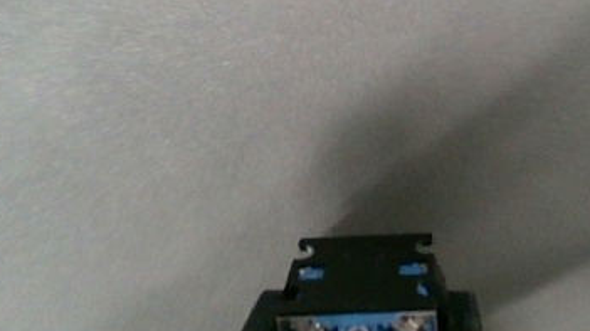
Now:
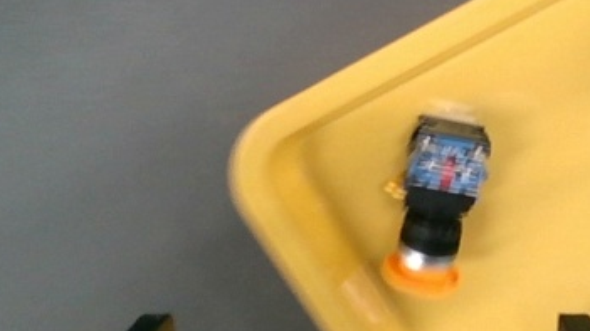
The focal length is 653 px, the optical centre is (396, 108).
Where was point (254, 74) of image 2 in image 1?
out of view
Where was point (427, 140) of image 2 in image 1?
out of view
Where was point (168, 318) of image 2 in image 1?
on the gripper
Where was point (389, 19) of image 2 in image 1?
out of view
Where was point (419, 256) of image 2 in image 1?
out of view
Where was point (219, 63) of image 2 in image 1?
out of view
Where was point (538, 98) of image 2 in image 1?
out of view
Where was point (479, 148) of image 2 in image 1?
out of view
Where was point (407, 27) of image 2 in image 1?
out of view
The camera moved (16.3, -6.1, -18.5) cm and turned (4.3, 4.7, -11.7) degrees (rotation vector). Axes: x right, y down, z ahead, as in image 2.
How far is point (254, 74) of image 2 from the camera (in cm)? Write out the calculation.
Same point in image 1: out of view, so can't triangulate
Depth by eye ~ 31.0 cm
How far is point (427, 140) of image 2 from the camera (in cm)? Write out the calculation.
Same point in image 1: out of view, so can't triangulate
Depth by eye ~ 28.6 cm
